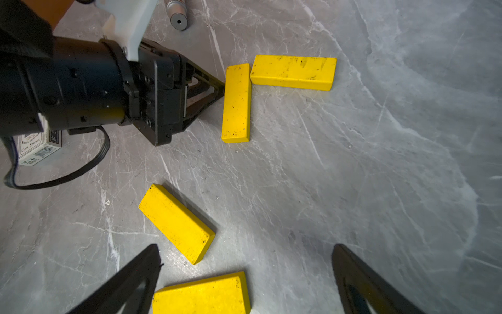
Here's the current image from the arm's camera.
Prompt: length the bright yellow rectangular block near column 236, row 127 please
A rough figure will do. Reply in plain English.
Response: Best guess, 4 inches.

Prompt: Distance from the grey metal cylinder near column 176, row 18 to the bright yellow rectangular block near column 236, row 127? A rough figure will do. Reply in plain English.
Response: About 8 inches apart.

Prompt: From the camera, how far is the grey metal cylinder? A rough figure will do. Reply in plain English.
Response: About 10 inches.

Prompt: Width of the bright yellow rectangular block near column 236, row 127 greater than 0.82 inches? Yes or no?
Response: Yes.

